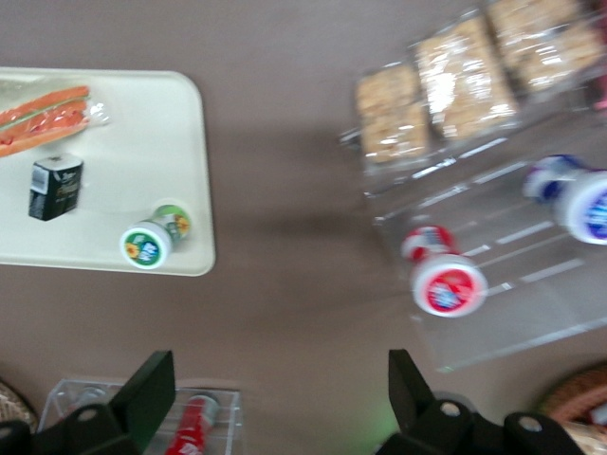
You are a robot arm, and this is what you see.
[request] Of the spot at pixel 120,253 and the spot at pixel 42,86, which is a longer way from the camera? Reply in plain English.
[reply] I think the spot at pixel 120,253.
[request] I want the depth gap: how far behind the spot at pixel 329,268 is the spot at pixel 53,389? Reply in plain English.
[reply] I'd say 140 millimetres.
[request] Which of the two, the spot at pixel 569,305 or the spot at pixel 292,388, is further from the camera? Reply in plain English.
[reply] It's the spot at pixel 292,388.
[request] If I'm looking through this camera, how far away is the spot at pixel 111,176? Reply in plain English.
[reply] The depth is 476 millimetres.
[request] Work out how far the spot at pixel 42,86 is from the spot at pixel 329,268. Reply in plain English.
[reply] Somewhere around 418 millimetres.
